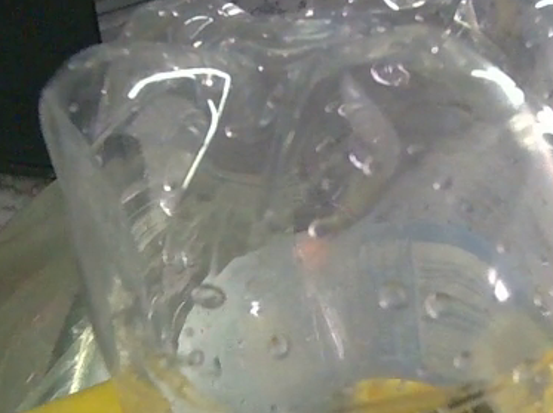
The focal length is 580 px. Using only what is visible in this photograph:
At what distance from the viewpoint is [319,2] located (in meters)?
0.705

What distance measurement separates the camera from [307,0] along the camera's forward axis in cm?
71.1

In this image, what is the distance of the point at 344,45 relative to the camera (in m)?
0.075

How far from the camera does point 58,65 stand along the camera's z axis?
56.2cm

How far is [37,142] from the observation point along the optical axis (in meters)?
0.513

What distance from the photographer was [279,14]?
0.719 metres

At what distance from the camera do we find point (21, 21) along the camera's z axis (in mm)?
523

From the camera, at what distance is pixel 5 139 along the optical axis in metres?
0.477

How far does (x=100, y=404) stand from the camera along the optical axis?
80 mm
